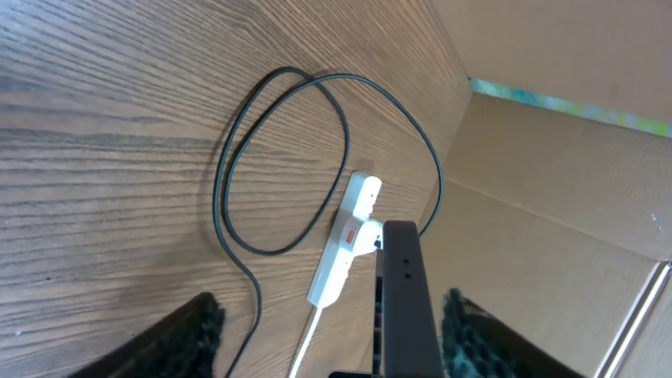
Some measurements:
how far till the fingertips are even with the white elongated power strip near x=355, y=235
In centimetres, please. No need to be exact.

31 centimetres

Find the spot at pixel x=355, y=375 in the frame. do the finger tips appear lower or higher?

higher

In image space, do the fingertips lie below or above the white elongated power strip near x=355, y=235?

below

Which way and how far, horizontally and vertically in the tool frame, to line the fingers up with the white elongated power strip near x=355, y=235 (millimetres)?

right 24 millimetres / down 180 millimetres

